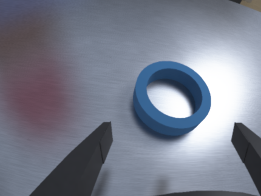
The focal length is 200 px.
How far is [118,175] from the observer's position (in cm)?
20.7

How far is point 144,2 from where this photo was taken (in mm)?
392

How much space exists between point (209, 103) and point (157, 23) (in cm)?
19.8

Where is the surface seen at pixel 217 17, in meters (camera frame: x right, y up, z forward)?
(0.206, 0.195, 0.412)

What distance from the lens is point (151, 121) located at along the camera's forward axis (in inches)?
9.03

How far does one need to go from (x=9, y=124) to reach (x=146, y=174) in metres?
0.18

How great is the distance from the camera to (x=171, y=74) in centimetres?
27.8

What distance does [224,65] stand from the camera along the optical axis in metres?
0.32

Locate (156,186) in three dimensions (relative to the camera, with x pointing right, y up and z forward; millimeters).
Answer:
(27, -100, 204)

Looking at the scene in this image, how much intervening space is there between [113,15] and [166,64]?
161 millimetres

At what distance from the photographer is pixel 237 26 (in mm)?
405

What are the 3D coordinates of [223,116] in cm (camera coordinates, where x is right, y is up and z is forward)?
(13.4, -2.9, 26.4)

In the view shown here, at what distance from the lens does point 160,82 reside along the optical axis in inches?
11.09

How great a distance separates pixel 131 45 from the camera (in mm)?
314

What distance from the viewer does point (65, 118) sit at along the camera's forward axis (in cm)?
23.4
